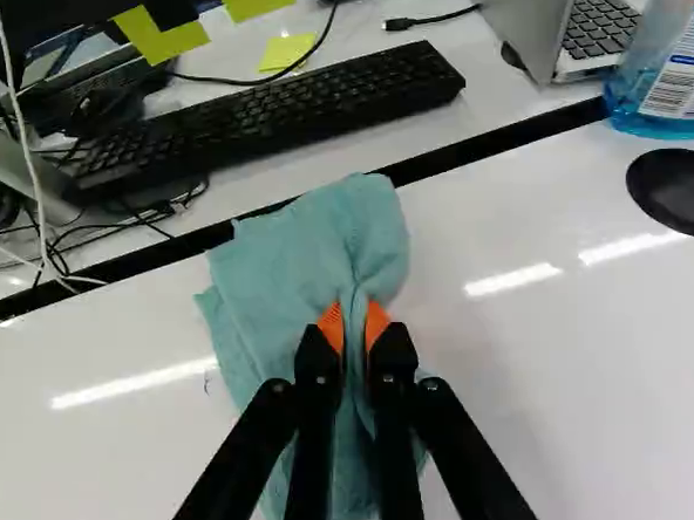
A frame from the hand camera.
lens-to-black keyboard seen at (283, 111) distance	301 mm.
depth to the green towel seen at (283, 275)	207 mm.
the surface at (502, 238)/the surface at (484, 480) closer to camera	The surface at (484, 480).
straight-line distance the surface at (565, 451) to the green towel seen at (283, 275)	204 mm.
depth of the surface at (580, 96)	269 mm.
